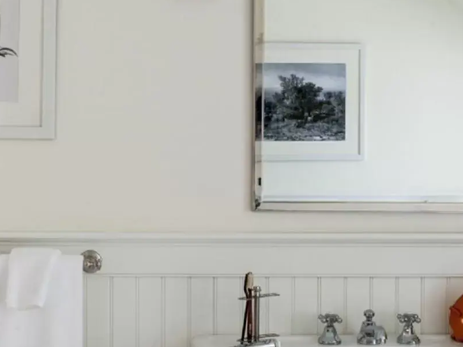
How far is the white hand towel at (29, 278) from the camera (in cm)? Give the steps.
Edges: (31, 247), (31, 309)
True size ≈ 12.7 cm
Size in the image = 309 - 247 = 62 px
Focal length ≈ 860 px
Distance from the camera = focal length * true size / size in the image = 860 * 12.7 / 62 = 176.2 cm
